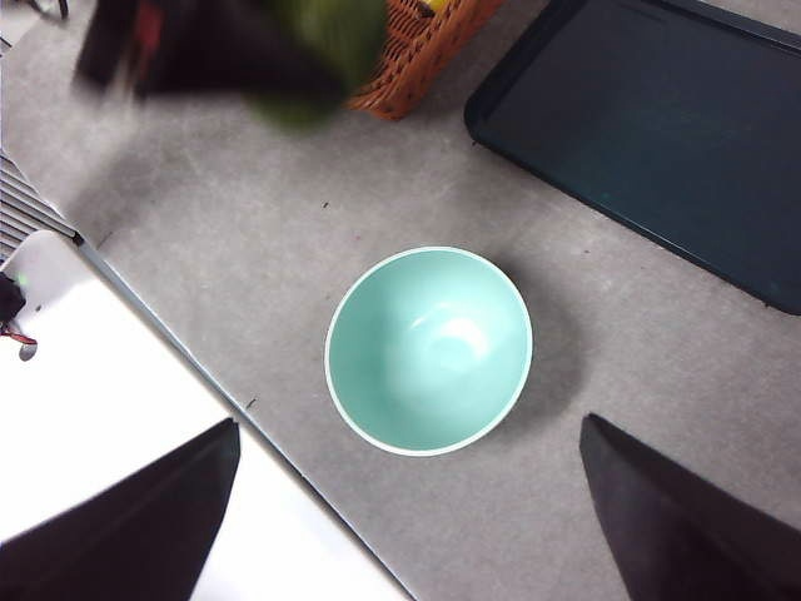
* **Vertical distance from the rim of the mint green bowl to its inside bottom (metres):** 0.05
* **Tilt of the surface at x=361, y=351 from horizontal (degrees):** 71
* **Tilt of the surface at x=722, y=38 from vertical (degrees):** 88
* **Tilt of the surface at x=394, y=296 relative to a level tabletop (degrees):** 68
